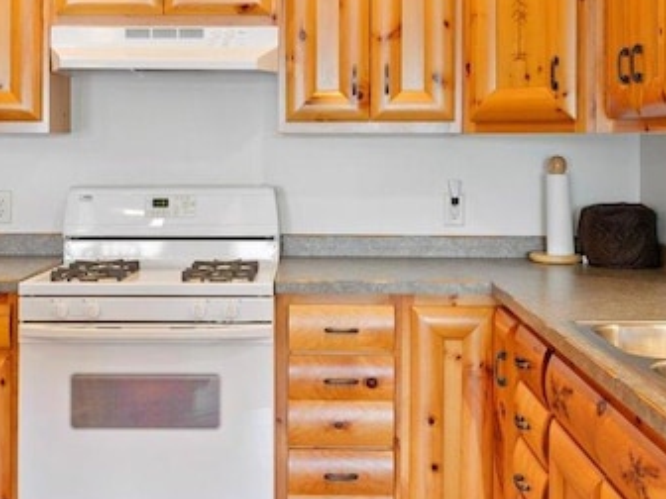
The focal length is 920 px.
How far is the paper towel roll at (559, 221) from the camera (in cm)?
319.5
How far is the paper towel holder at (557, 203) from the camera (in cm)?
322.2
